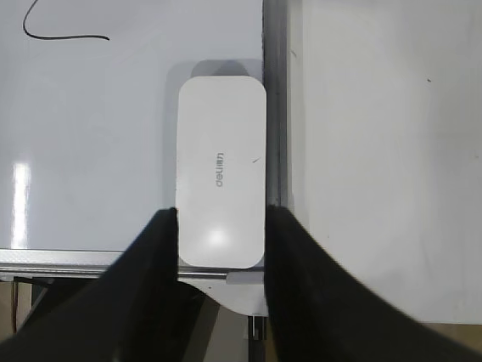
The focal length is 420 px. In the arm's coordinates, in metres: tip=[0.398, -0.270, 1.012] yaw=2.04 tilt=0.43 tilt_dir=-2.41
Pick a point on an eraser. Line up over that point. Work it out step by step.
Eraser: pixel (221, 146)
Going straight down, the gripper lands at: (242, 183)
Gap right in the image ~ -0.014 m
Gap up in the image ~ 0.025 m
Image right, in the arm's axes = (cos(yaw), sin(yaw)) = (cos(2.04), sin(2.04)) = (-0.452, 0.892)
Image up, in the arm's axes = (-sin(yaw), cos(yaw)) = (-0.892, -0.452)
Move = gap right * image right + gap up * image up = -0.014 * (-0.452, 0.892) + 0.025 * (-0.892, -0.452) = (-0.016, -0.024) m
New position = tip + move = (0.398, -0.270) + (-0.016, -0.024) = (0.382, -0.294) m
Length of the move = sqrt((-0.016)**2 + (-0.024)**2) = 0.029 m
Lined up before moving (within 0.02 m)? 0.029 >= 0.02, so no
